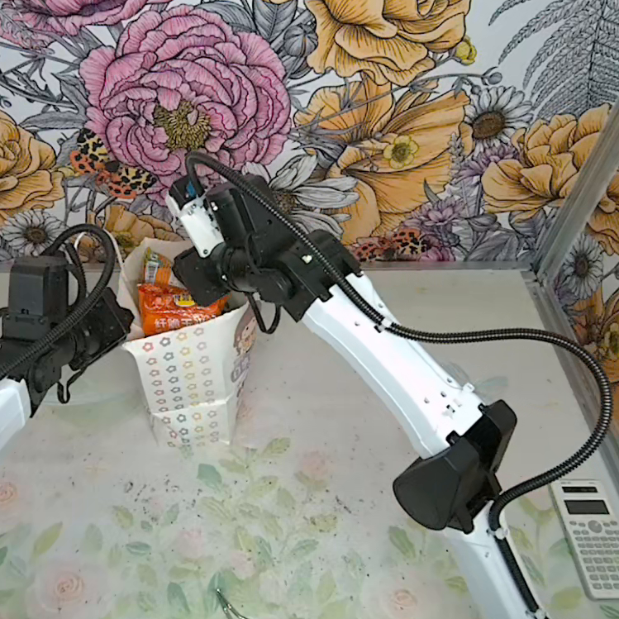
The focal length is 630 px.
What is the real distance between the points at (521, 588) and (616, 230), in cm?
71.4
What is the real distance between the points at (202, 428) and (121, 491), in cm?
15.5
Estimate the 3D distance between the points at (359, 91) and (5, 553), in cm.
87.3
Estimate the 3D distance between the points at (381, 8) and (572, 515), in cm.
77.8
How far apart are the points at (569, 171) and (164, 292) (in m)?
0.775
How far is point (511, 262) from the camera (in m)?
1.286
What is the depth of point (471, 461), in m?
0.546
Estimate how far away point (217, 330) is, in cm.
81.2
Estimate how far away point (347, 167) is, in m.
1.102
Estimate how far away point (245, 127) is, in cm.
104.5
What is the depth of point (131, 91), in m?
0.996
